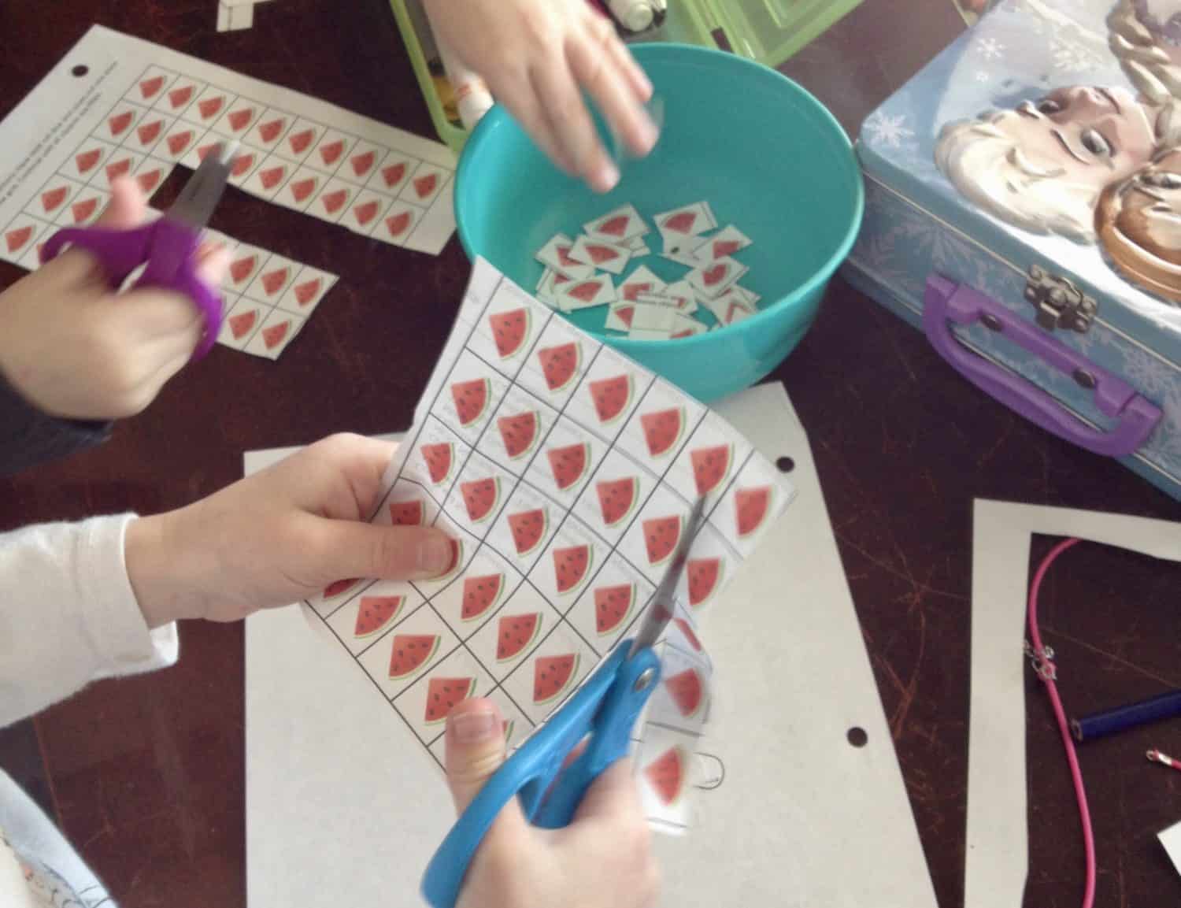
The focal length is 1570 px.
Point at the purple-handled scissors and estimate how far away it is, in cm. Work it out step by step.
Location: (164, 243)
Opposite edges: (110, 281), (235, 151)
Apparent size = sqrt((235 - 110)**2 + (281 - 151)**2) = 180 px
Real size ~ 8.0 cm
Distance from the camera = focal length * real size / apparent size = 1570 * 8.0 / 180 = 69.8 cm
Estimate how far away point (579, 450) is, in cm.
73.6
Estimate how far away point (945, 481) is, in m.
0.89
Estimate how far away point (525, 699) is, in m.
0.73
